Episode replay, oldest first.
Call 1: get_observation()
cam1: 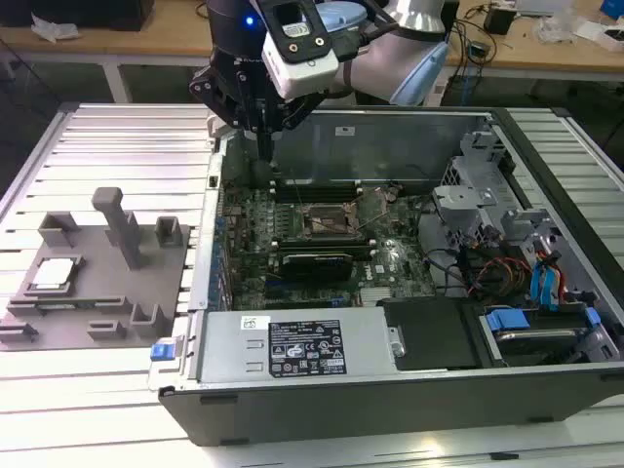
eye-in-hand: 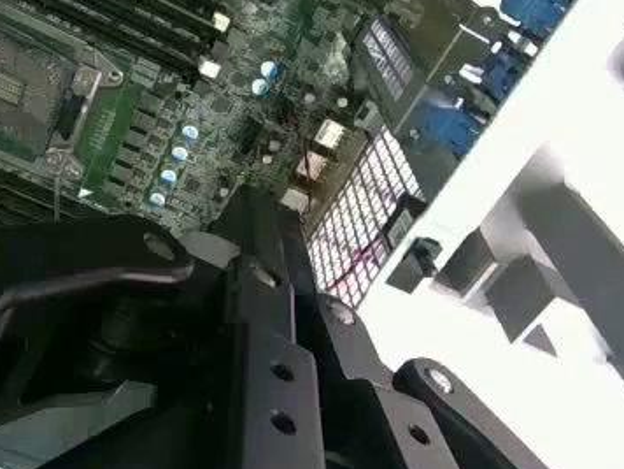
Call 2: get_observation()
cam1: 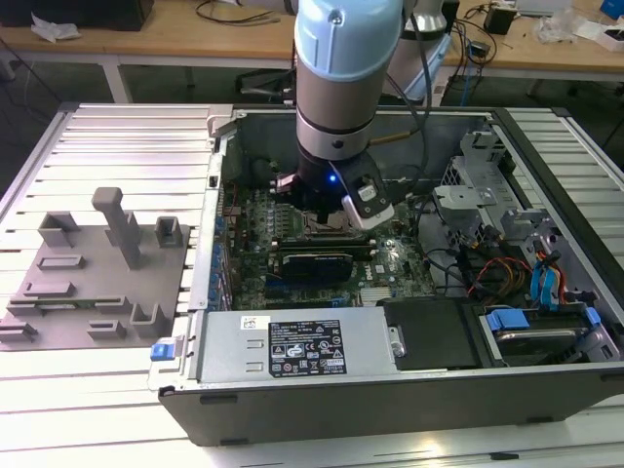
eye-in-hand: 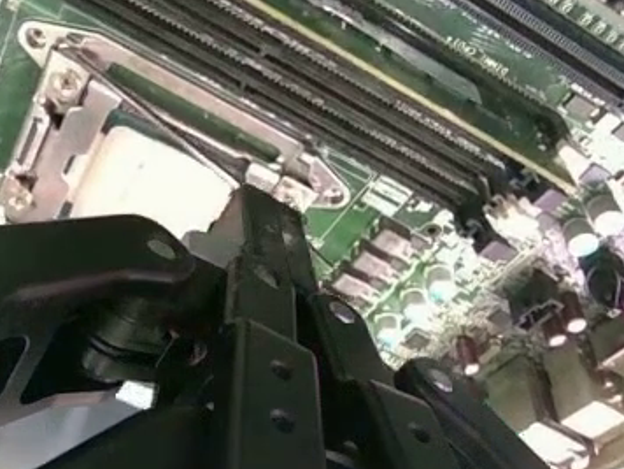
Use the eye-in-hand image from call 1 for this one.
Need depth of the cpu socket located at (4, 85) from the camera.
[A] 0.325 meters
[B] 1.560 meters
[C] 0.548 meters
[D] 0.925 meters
A
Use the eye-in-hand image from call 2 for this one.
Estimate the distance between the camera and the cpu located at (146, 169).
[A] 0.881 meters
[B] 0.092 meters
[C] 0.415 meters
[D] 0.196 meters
D
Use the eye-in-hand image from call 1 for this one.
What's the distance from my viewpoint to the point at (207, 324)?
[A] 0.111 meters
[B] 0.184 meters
A
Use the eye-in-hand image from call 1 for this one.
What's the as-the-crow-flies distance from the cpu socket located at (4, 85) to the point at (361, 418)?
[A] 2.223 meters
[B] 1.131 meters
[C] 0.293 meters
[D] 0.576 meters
C
